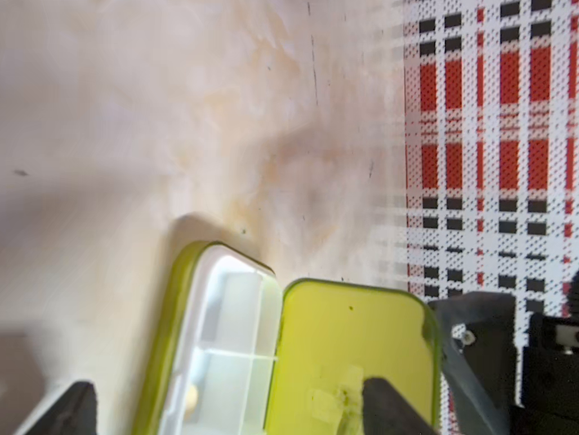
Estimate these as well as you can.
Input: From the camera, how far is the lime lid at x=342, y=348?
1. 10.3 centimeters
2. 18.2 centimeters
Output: 2.
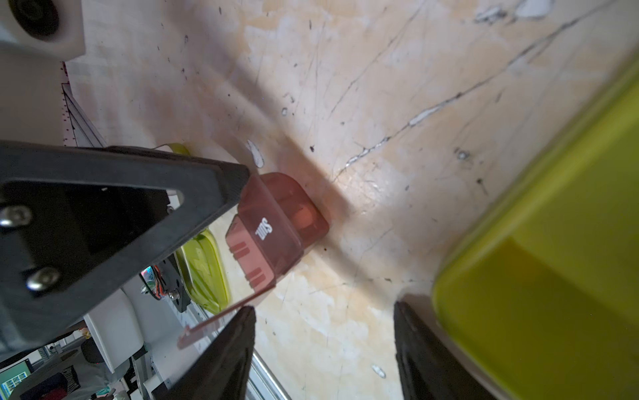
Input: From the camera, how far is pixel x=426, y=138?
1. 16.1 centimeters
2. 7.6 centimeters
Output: 2.
